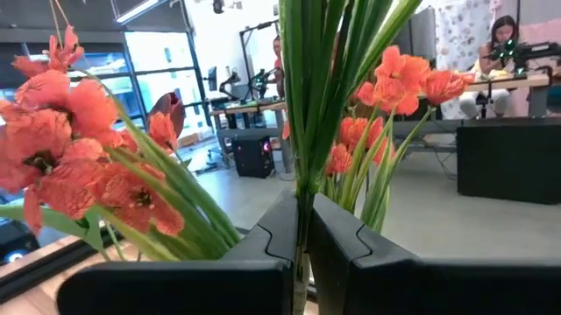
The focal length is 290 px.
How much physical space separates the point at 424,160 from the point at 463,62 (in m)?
1.55

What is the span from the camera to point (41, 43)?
377.1cm

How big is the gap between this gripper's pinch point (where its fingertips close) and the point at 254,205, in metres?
2.63

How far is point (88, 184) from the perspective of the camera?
8.6 centimetres

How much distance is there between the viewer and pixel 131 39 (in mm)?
4571

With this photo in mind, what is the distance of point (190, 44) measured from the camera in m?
5.18

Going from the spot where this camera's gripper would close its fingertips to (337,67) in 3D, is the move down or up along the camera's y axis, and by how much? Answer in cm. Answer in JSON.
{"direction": "up", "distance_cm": 4.3}

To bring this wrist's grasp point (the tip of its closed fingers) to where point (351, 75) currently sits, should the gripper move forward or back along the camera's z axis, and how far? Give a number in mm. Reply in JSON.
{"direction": "back", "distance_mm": 29}

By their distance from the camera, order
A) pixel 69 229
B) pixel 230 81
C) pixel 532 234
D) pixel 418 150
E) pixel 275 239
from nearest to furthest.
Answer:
pixel 275 239 < pixel 69 229 < pixel 532 234 < pixel 418 150 < pixel 230 81

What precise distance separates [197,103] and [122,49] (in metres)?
1.47

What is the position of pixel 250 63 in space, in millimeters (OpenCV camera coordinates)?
(-428, -1363, 4252)

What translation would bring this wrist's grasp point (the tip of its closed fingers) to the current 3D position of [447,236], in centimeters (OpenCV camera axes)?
(108.0, 51.7, 170.5)

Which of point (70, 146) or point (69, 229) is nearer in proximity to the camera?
point (70, 146)

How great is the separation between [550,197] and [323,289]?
2619 millimetres

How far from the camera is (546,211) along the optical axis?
188.0cm

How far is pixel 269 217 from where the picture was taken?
3.10 inches

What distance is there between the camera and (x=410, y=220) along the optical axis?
2.06m

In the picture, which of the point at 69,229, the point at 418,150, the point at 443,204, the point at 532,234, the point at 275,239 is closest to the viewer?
the point at 275,239

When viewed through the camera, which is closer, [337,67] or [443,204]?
[337,67]

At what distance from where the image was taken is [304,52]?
0.08m

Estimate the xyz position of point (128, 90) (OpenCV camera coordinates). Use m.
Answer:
(-2.451, -1.036, 4.588)

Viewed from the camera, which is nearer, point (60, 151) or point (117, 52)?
point (60, 151)

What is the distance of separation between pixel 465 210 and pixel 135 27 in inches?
202.57

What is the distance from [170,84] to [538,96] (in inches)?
195.62

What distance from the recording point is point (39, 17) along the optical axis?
12.134ft

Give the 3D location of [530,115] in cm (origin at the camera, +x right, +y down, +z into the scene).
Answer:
(192.3, -29.0, 213.4)

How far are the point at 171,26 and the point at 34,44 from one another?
2.04 meters
